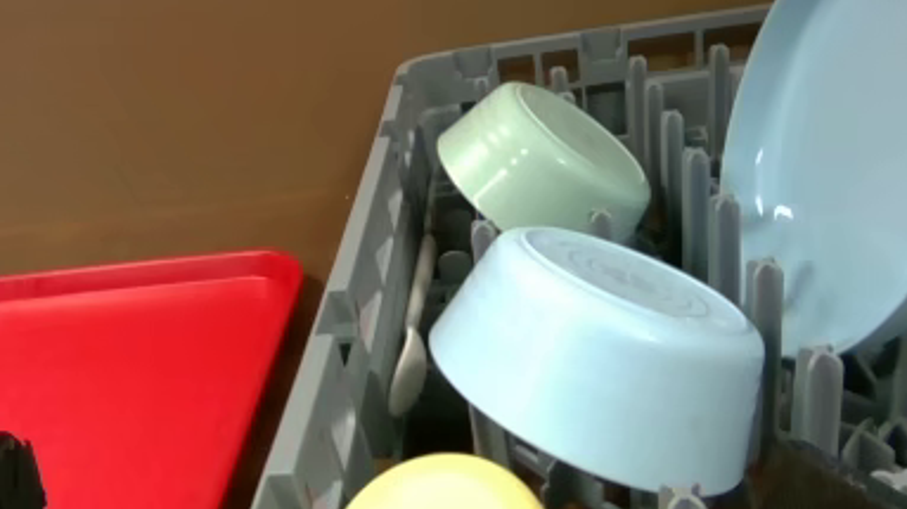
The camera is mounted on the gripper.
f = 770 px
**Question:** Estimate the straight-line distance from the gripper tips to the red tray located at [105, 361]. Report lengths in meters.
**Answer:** About 0.416 meters.

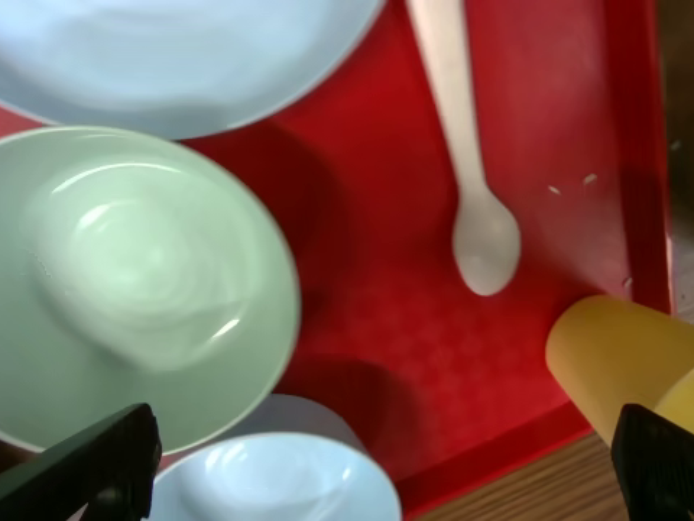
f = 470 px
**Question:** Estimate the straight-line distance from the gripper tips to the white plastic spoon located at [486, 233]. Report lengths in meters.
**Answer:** About 0.143 meters.

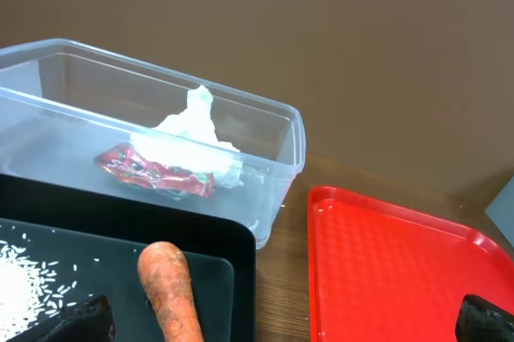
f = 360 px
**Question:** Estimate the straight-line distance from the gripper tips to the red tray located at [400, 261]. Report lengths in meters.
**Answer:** About 0.368 meters.

